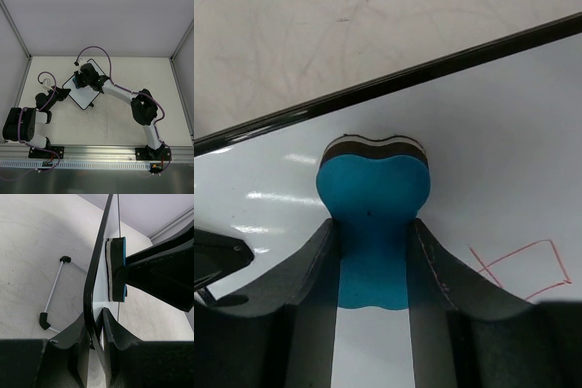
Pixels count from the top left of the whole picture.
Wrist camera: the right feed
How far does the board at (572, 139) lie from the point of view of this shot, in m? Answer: 0.146 metres
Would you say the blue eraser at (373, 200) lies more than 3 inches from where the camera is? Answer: yes
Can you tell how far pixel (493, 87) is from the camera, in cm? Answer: 13.3 centimetres
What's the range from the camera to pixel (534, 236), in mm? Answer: 170 millimetres
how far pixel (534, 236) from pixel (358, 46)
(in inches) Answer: 8.2 inches
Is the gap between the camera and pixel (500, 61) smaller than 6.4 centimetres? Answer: no
